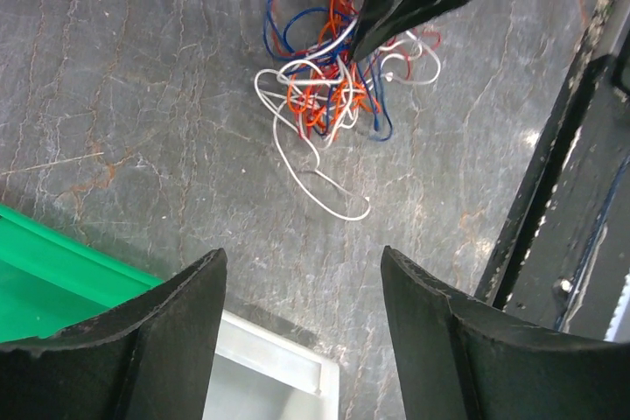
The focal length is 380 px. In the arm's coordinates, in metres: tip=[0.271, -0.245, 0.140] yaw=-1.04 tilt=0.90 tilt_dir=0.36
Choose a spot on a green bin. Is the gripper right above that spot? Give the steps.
Green bin: at (12, 293)
Going straight down, the gripper lands at: (268, 238)
Offset right in the picture ≈ -0.162 m
Offset up in the picture ≈ -0.033 m
Picture right, in the arm's axes = (cos(yaw), sin(yaw)) = (cos(-1.04), sin(-1.04)) = (0.506, -0.862)
Picture up, in the arm's axes = (-sin(yaw), cos(yaw)) = (0.862, 0.506)
Move = offset right × picture right + offset up × picture up = -0.162 × (0.506, -0.862) + (-0.033) × (0.862, 0.506) = (-0.110, 0.123) m
New position = tip + move = (0.271, -0.245) + (-0.110, 0.123) = (0.161, -0.122) m
Distance to move = √((-0.110)² + 0.123²) = 0.165 m
Lined up (within 0.02 m)? 0.165 ≥ 0.02, so no
